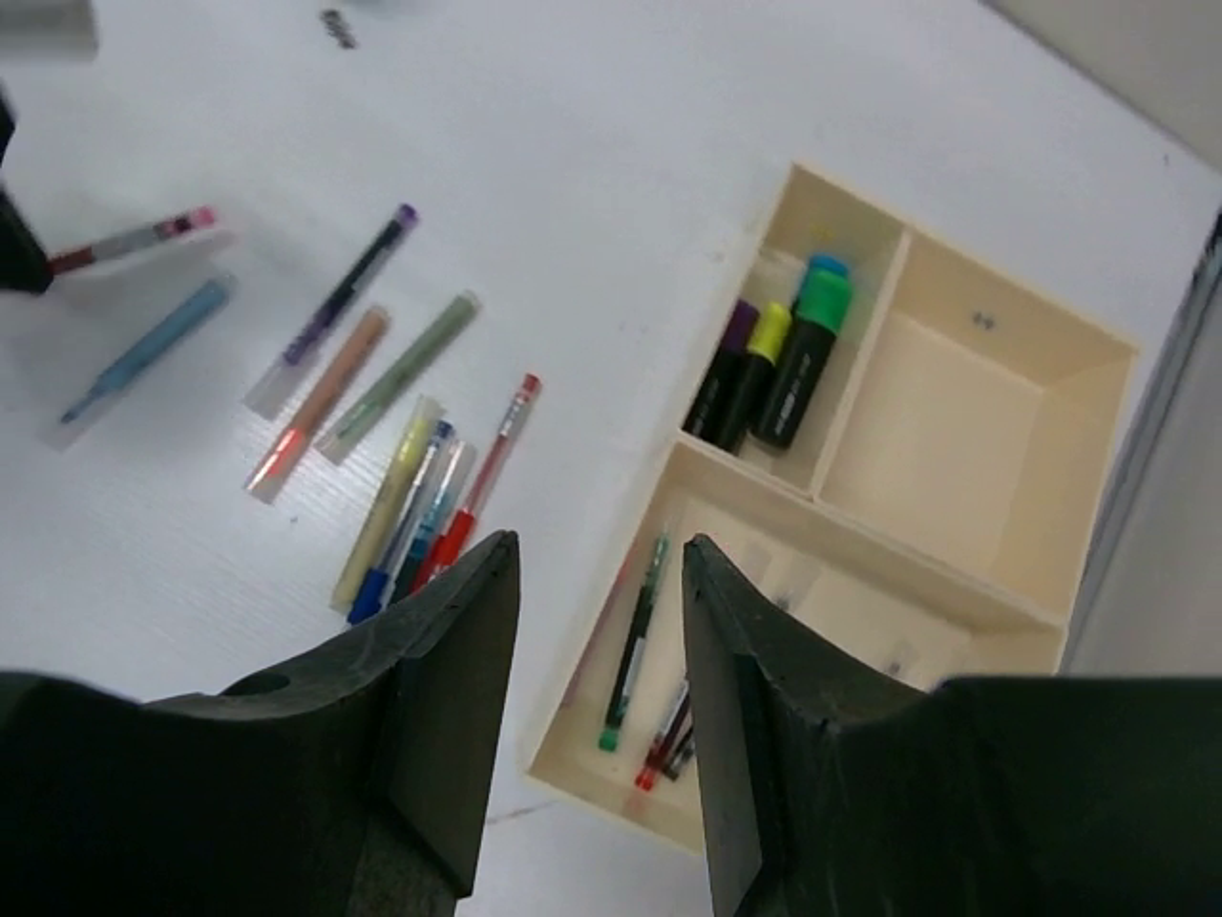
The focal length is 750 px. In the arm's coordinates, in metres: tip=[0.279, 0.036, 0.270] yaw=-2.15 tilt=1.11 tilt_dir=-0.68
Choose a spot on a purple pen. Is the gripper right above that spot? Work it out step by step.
Purple pen: at (273, 390)
Spot straight below the gripper: (523, 596)
Error right in the image ≈ -0.134 m
Error up in the image ≈ 0.105 m
Image right, in the arm's axes = (cos(yaw), sin(yaw)) = (cos(-2.15), sin(-2.15)) = (-0.547, -0.837)
Image up, in the arm's axes = (-sin(yaw), cos(yaw)) = (0.837, -0.547)
Move = error right × image right + error up × image up = -0.134 × (-0.547, -0.837) + 0.105 × (0.837, -0.547) = (0.161, 0.055) m
Goal = tip + move = (0.279, 0.036) + (0.161, 0.055) = (0.440, 0.091) m
Distance to move = √(0.161² + 0.055²) = 0.170 m
Lined up (within 0.02 m)? 0.170 ≥ 0.02, so no
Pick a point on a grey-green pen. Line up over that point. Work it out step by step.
Grey-green pen: at (455, 316)
Spot straight below the gripper: (523, 596)
Error right in the image ≈ -0.043 m
Error up in the image ≈ 0.150 m
Image right, in the arm's axes = (cos(yaw), sin(yaw)) = (cos(-2.15), sin(-2.15)) = (-0.547, -0.837)
Image up, in the arm's axes = (-sin(yaw), cos(yaw)) = (0.837, -0.547)
Move = error right × image right + error up × image up = -0.043 × (-0.547, -0.837) + 0.150 × (0.837, -0.547) = (0.149, -0.046) m
Goal = tip + move = (0.279, 0.036) + (0.149, -0.046) = (0.428, -0.010) m
Distance to move = √(0.149² + (-0.046)²) = 0.156 m
Lined up before the move (within 0.02 m)? 0.156 ≥ 0.02, so no
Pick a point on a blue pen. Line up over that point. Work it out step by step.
Blue pen: at (210, 297)
Spot straight below the gripper: (523, 596)
Error right in the image ≈ -0.170 m
Error up in the image ≈ 0.152 m
Image right, in the arm's axes = (cos(yaw), sin(yaw)) = (cos(-2.15), sin(-2.15)) = (-0.547, -0.837)
Image up, in the arm's axes = (-sin(yaw), cos(yaw)) = (0.837, -0.547)
Move = error right × image right + error up × image up = -0.170 × (-0.547, -0.837) + 0.152 × (0.837, -0.547) = (0.220, 0.059) m
Goal = tip + move = (0.279, 0.036) + (0.220, 0.059) = (0.499, 0.095) m
Distance to move = √(0.220² + 0.059²) = 0.228 m
Lined up before the move (within 0.02 m)? 0.228 ≥ 0.02, so no
